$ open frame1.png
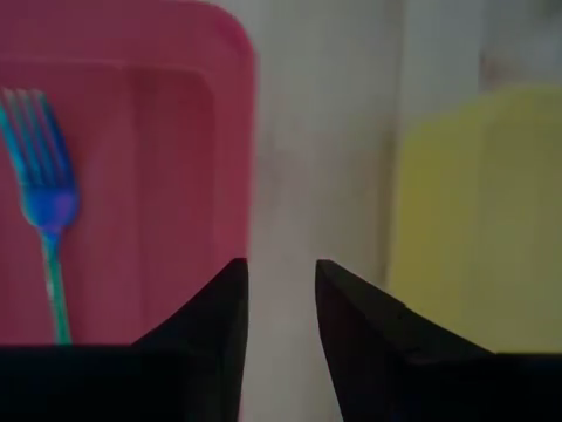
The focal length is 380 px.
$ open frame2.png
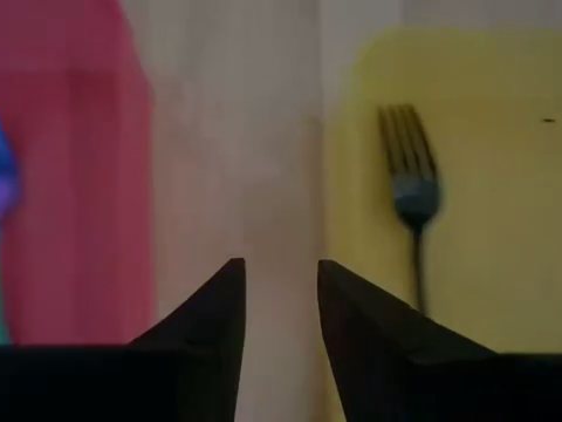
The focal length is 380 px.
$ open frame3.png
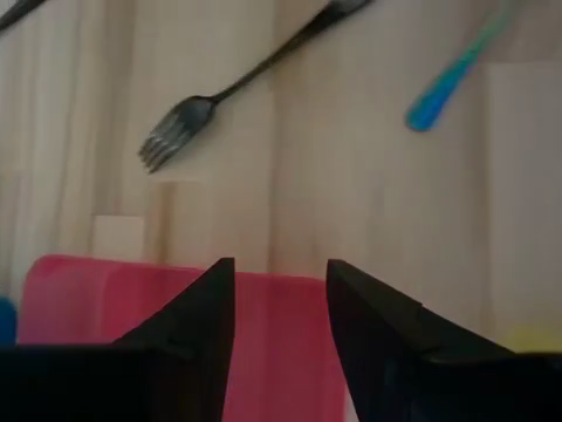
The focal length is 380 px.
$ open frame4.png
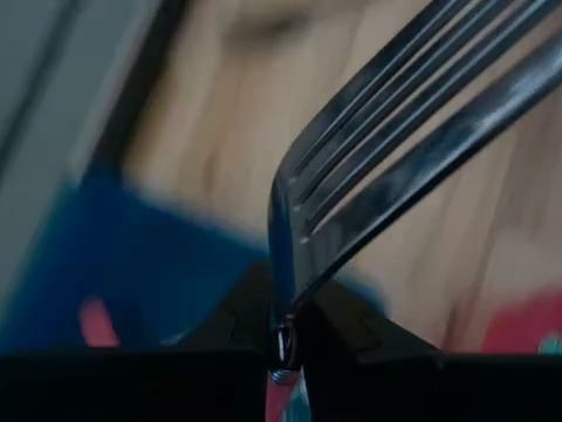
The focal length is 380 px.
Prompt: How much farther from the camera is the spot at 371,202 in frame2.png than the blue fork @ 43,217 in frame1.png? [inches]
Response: 1.6

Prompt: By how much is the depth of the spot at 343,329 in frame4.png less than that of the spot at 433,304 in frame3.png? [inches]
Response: 7.0

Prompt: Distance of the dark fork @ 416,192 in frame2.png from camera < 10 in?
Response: Yes

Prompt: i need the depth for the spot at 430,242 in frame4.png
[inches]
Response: 9.3

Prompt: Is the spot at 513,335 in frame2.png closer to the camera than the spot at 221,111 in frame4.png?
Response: Yes

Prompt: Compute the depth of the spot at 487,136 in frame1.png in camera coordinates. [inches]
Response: 8.9

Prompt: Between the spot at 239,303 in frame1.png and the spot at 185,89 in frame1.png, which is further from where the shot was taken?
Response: spot at 185,89 in frame1.png

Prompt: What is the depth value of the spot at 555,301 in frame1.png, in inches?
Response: 10.1

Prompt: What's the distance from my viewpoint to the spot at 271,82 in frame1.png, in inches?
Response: 7.7

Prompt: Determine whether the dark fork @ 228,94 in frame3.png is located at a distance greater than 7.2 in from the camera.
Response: Yes

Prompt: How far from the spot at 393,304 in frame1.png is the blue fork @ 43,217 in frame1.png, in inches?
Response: 6.8

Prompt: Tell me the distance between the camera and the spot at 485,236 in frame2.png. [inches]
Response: 8.9

